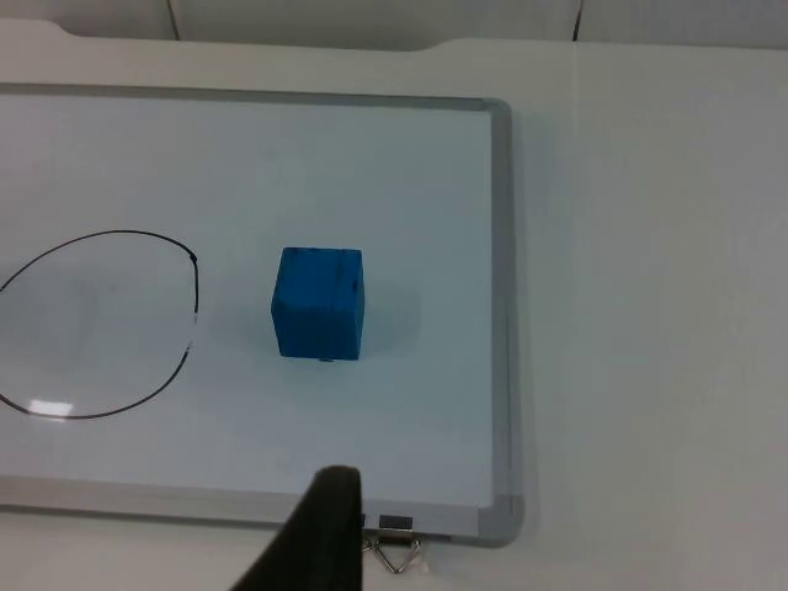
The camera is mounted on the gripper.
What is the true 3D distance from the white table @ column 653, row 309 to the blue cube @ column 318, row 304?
9.0 in
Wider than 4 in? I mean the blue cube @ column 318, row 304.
no
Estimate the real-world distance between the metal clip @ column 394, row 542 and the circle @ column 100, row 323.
9.7 in
